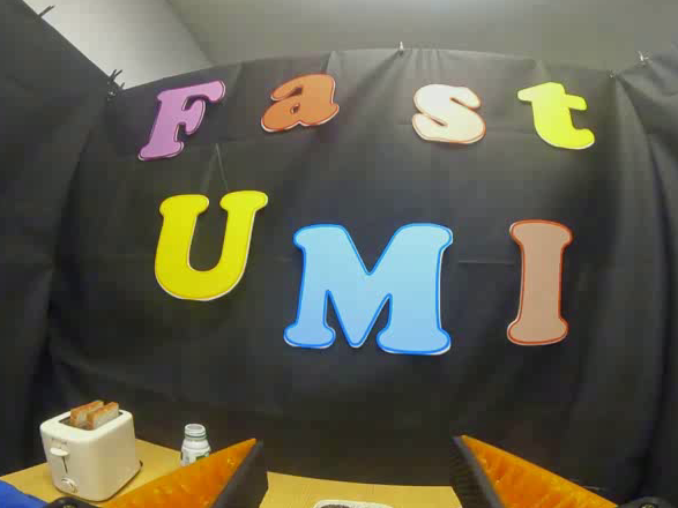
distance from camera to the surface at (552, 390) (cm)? 46.5 cm
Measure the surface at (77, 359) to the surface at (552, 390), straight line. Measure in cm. 88.6 cm
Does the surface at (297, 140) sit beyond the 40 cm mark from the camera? yes
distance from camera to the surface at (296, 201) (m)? 0.610 m
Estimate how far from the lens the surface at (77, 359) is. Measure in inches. 24.6 in
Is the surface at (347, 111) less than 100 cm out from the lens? yes
